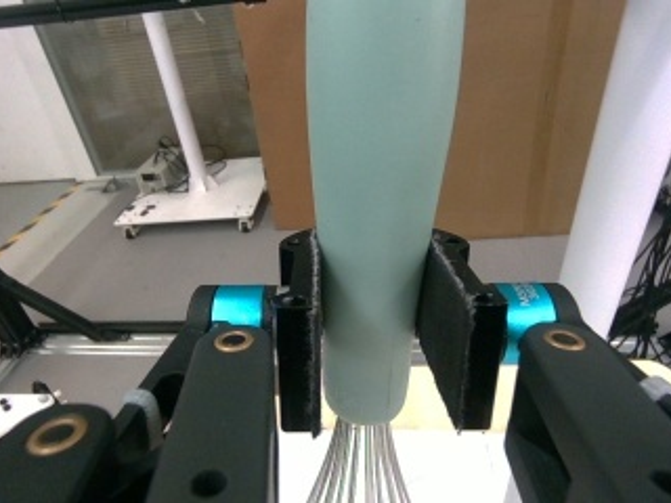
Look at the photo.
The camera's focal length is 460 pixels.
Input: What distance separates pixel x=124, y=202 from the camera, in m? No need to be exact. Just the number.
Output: 2.5
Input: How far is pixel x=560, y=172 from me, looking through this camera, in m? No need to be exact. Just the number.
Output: 1.7
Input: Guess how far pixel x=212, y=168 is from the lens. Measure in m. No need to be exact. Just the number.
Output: 2.5
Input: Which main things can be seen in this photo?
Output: A whisk held upside down by a black gripper, a cardboard panel, white poles, a white wheeled base and some cables.
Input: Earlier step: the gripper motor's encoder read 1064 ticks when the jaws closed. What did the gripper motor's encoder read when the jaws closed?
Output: 1064 ticks
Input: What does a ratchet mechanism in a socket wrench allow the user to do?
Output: It lets the user keep turning a fastener in one direction by swinging the wrench back and forth without removing it.
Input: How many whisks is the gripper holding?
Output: Just one
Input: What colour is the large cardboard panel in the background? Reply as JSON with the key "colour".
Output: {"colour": "brown"}
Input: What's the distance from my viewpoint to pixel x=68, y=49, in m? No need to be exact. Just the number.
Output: 2.4
